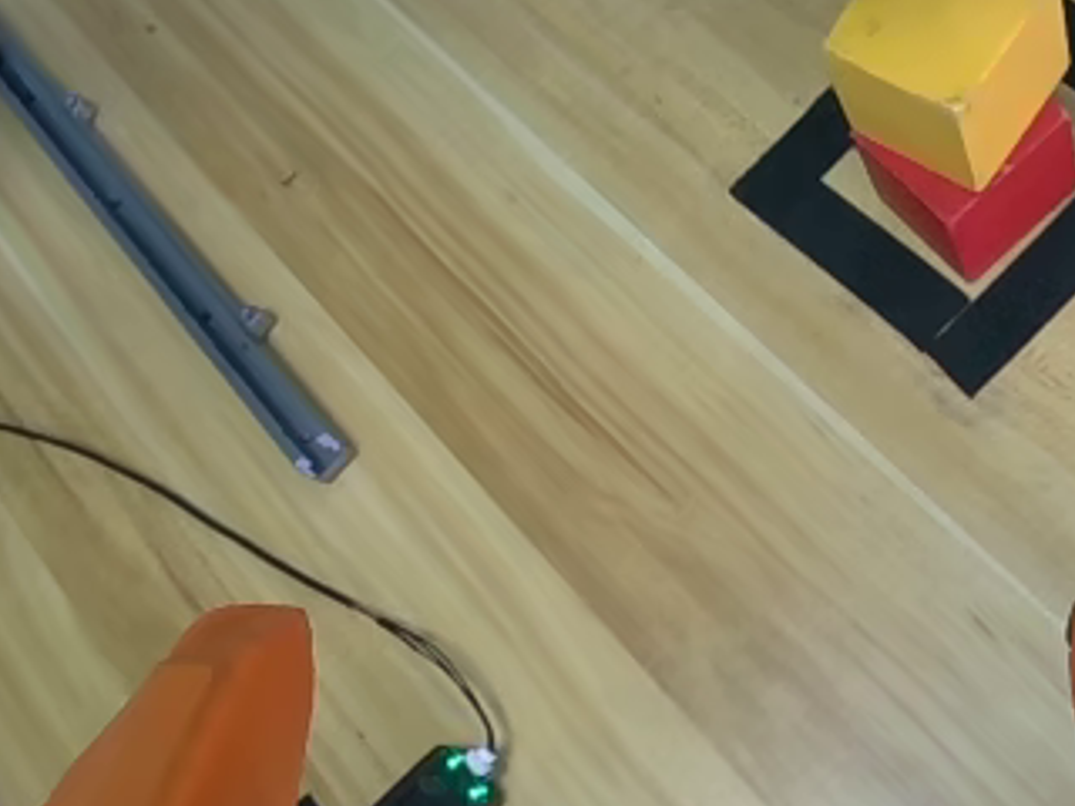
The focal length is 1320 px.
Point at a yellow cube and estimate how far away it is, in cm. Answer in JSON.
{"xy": [952, 45], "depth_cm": 29.7}
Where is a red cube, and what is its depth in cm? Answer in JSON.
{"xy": [972, 226], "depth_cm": 34.4}
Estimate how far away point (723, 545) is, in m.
0.383
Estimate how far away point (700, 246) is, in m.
0.402
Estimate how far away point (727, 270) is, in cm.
39.7
